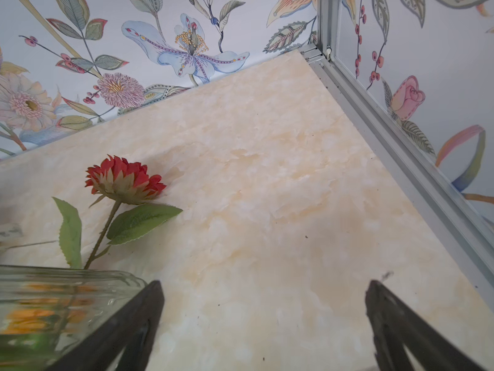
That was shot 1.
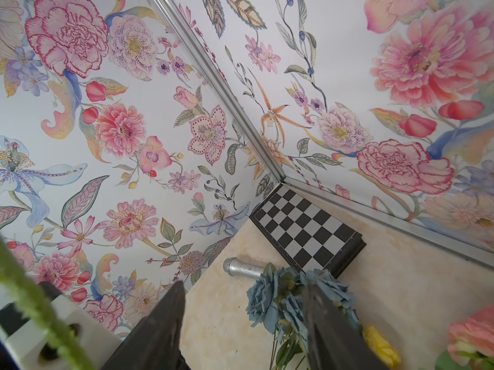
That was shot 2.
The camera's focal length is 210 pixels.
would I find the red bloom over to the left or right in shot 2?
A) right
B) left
A) right

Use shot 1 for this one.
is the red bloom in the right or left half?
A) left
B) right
A) left

